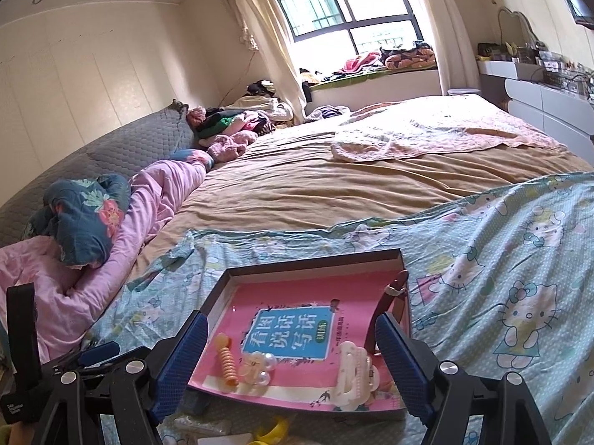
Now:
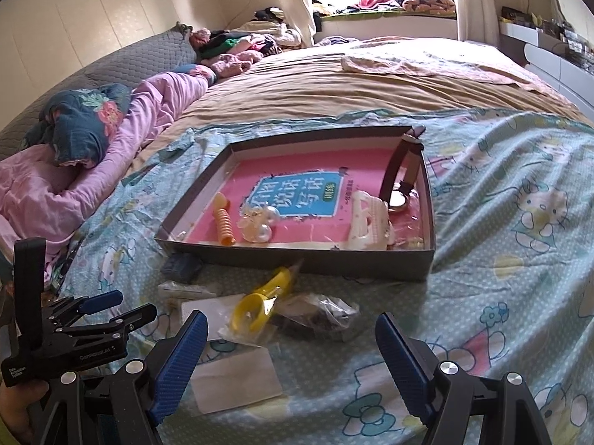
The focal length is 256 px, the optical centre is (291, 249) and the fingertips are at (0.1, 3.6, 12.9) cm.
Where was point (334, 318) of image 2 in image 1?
out of view
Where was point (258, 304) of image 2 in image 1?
out of view
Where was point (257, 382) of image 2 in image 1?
out of view
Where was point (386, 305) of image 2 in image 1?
[368, 442]
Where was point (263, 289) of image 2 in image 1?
[264, 438]
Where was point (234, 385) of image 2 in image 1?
out of view
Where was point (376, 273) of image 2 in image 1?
[361, 417]
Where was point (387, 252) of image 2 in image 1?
[366, 410]
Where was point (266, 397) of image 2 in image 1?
out of view
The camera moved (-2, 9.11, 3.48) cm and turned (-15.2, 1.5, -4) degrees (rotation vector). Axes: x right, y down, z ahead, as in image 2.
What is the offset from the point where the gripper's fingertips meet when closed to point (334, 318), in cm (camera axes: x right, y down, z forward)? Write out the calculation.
Match in image 1: out of view, so can't triangulate
Depth by eye ≈ 16.6 cm
Right of the camera ≈ 2.9 cm
Down from the camera ≈ 4.7 cm
From the fingertips = (right, down, depth) − fingertips = (2.9, 4.7, 16.6) − (0.1, 3.6, 12.9) = (2.8, 1.1, 3.7) cm
Between the fingers? no
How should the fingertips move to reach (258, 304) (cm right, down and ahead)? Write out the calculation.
Match in image 1: out of view, so can't triangulate
Depth by eye ≈ 18.9 cm
Right of the camera = (x − centre x) × depth ÷ focal length = (258 − 291) × 18.9 ÷ 256 = -2.4 cm
Down from the camera = (y − centre y) × depth ÷ focal length = (304 − 249) × 18.9 ÷ 256 = 4.1 cm
From the fingertips = (right, down, depth) − fingertips = (-2.4, 4.1, 18.9) − (0.1, 3.6, 12.9) = (-2.5, 0.5, 6.0) cm
Between the fingers? no
